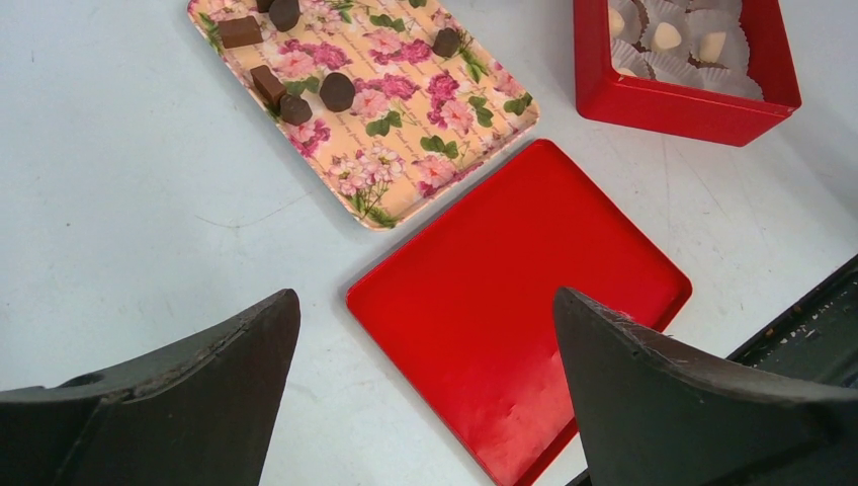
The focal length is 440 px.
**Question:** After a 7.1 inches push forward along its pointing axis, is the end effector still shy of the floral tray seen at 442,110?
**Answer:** Yep.

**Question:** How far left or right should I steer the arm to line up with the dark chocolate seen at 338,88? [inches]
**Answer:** Something like 3.1 inches to the left.

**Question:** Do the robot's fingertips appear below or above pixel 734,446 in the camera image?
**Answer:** The robot's fingertips appear above pixel 734,446 in the camera image.

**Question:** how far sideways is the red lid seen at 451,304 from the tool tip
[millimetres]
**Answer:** 19 millimetres to the right, approximately.

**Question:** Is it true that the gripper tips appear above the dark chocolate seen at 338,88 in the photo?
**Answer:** Nope.

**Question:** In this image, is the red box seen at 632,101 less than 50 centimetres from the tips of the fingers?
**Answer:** Yep.

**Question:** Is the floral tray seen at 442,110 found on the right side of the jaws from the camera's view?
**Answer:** Yep.

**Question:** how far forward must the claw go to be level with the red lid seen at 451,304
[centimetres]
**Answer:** That'd be 10.9 centimetres.

